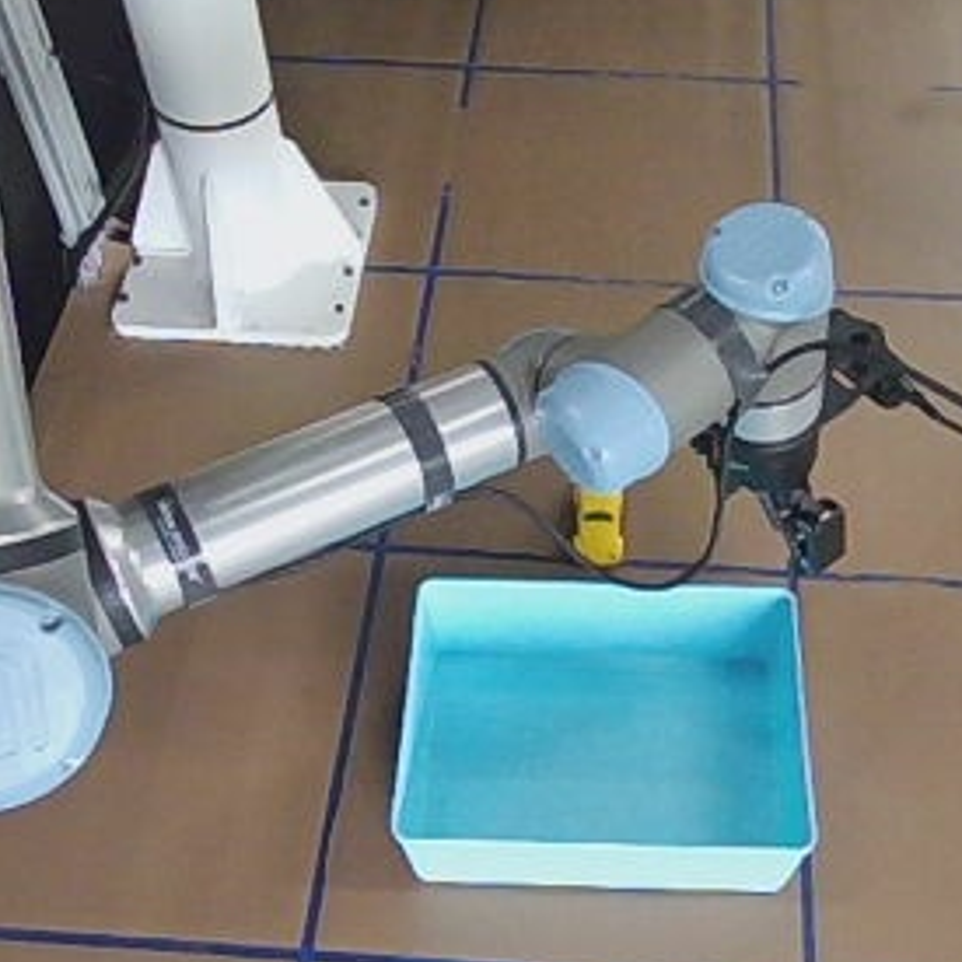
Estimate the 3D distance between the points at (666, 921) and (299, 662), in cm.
40.5
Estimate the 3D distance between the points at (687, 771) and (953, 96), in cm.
106.0
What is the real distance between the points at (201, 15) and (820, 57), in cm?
89.2
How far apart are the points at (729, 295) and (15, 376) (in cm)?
38.5
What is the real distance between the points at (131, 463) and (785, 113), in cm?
93.5
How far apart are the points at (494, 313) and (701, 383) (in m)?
0.74
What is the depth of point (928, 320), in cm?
144.1
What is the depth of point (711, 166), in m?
1.59
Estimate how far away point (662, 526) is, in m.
1.27
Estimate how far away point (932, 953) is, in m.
1.03
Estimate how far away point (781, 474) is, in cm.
89.0
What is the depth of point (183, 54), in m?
1.22
